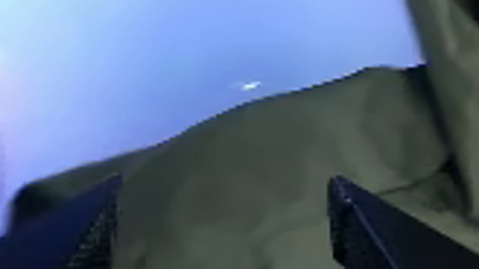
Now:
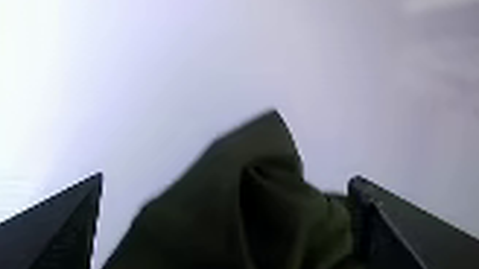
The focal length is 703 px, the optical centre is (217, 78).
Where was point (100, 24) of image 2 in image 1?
out of view
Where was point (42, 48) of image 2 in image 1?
out of view
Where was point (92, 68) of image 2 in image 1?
out of view
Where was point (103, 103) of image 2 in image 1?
out of view
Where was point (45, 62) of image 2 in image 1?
out of view
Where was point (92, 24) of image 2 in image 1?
out of view
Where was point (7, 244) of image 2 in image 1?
on the gripper
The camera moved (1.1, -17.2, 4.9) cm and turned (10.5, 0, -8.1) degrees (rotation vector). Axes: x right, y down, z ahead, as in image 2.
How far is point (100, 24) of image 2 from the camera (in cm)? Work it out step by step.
Match in image 1: out of view, so can't triangulate
Depth ≈ 22.3 cm
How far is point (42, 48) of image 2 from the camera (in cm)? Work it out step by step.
Match in image 1: out of view, so can't triangulate
Depth ≈ 21.2 cm
